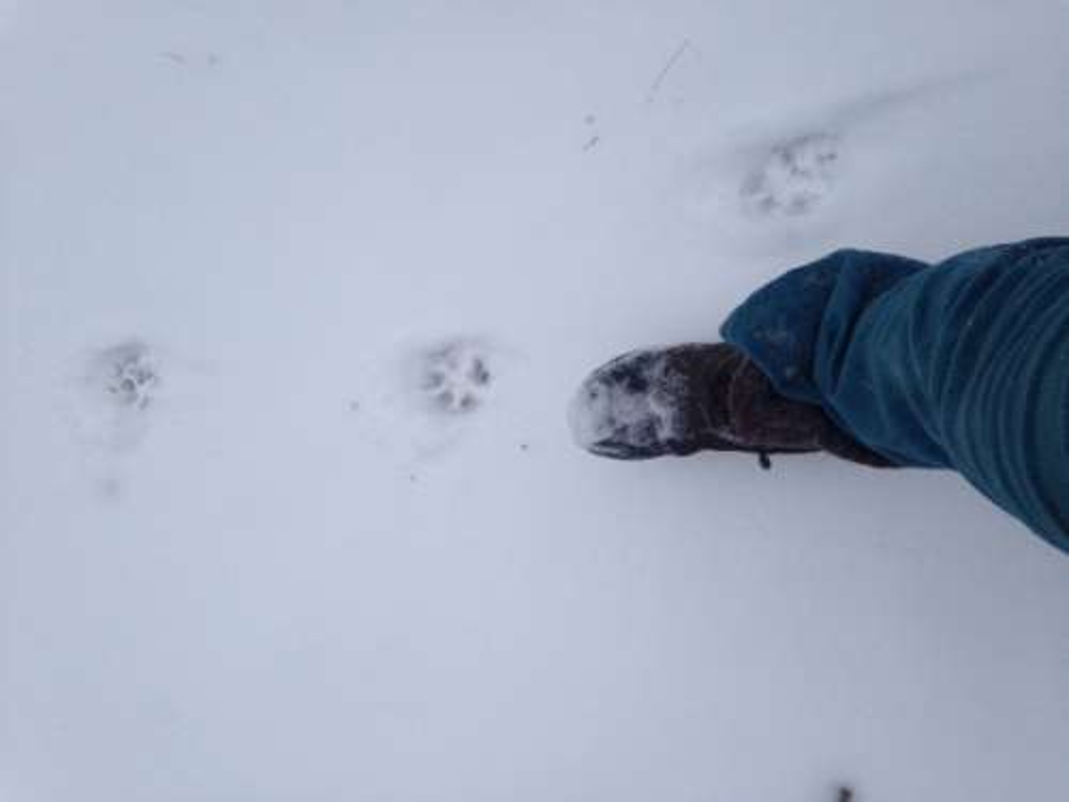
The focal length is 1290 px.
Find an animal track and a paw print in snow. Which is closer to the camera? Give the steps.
Animal track: pixel (794, 176), depth ≈ 118.1 cm
Paw print in snow: pixel (116, 396), depth ≈ 132.6 cm
Compare the depths: 118.1 < 132.6
Closer: animal track
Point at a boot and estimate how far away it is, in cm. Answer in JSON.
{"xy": [698, 411], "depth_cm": 113.5}
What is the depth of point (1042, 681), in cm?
111.1
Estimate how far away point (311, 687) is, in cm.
126.6
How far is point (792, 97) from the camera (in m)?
1.178
